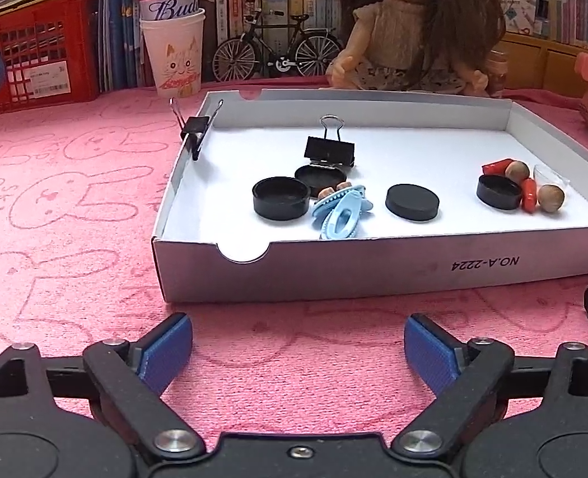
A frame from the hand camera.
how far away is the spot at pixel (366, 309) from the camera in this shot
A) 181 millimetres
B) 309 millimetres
A
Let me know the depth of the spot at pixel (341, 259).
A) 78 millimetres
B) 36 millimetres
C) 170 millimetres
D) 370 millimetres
C
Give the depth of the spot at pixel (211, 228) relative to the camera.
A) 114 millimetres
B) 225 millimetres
B
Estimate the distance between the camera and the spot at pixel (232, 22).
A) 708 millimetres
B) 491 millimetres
B
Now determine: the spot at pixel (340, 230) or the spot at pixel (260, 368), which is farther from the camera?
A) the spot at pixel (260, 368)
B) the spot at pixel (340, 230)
B
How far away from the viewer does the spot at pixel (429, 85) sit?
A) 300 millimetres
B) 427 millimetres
B
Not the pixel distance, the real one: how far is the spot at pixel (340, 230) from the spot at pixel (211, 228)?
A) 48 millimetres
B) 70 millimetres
B
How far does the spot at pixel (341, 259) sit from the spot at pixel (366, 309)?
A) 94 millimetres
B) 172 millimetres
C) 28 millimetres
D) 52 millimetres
C
